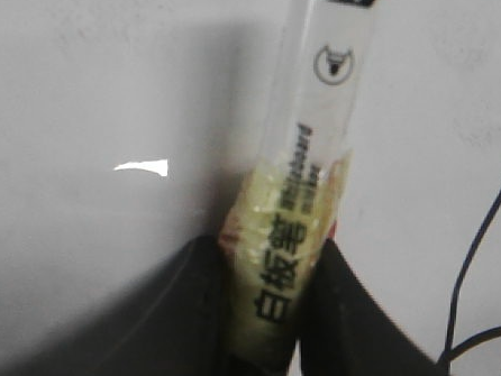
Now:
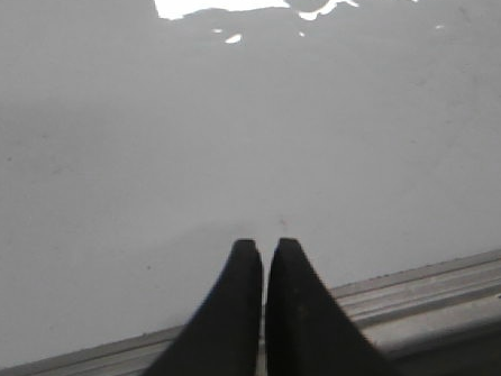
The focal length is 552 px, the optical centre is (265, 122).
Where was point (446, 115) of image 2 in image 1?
out of view
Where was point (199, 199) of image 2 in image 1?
out of view
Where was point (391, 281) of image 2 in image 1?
out of view
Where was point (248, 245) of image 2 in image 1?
on the gripper
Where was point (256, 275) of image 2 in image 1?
on the gripper
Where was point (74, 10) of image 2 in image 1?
out of view
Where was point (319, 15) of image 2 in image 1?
out of view
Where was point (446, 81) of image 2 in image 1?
out of view
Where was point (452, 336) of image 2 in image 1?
out of view
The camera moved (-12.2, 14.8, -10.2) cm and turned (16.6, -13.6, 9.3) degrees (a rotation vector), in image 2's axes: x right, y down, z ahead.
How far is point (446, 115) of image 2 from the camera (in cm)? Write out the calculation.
In image 1: out of view, so can't triangulate
Estimated depth ≈ 16.7 cm
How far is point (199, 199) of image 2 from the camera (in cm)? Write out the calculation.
In image 1: out of view, so can't triangulate
Estimated depth ≈ 15.2 cm
